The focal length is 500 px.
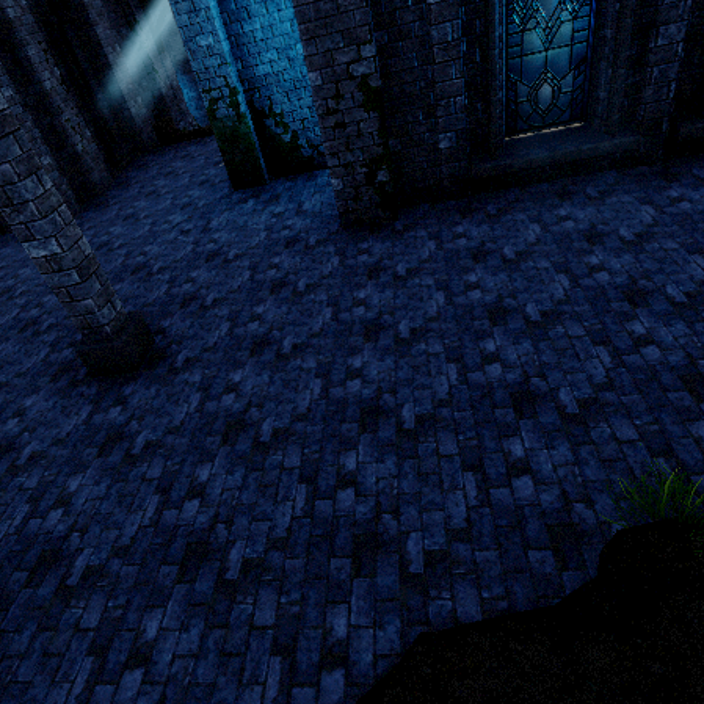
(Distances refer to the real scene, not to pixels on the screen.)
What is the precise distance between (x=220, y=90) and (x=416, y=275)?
21.6 feet

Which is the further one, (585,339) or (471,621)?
(585,339)

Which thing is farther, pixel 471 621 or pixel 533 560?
pixel 533 560

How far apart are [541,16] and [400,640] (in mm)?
8476

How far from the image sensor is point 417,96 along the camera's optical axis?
806 cm

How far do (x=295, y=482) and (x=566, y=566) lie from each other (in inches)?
92.1

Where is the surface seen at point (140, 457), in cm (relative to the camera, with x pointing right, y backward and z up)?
(-231, -530, -115)

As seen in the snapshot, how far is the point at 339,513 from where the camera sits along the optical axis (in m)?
4.26

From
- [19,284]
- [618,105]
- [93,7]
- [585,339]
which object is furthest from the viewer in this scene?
[93,7]

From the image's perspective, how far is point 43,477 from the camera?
5.33m

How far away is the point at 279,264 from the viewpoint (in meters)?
8.34

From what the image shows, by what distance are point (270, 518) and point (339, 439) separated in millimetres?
1038

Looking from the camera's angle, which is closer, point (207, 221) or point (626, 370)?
point (626, 370)

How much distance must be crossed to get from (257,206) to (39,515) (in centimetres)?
767

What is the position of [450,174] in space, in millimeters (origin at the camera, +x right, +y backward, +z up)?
(1635, -8687, 2940)

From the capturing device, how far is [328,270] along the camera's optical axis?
7829 millimetres

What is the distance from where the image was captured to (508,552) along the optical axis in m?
3.72

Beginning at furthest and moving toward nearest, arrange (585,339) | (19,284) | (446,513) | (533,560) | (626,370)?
(19,284) > (585,339) > (626,370) > (446,513) > (533,560)

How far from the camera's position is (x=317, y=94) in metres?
7.63

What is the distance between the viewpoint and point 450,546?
3845 mm

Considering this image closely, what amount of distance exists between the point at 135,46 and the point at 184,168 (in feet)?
22.4

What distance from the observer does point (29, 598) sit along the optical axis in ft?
13.6

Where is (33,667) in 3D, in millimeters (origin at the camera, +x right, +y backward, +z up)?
(-2470, -3648, -2448)
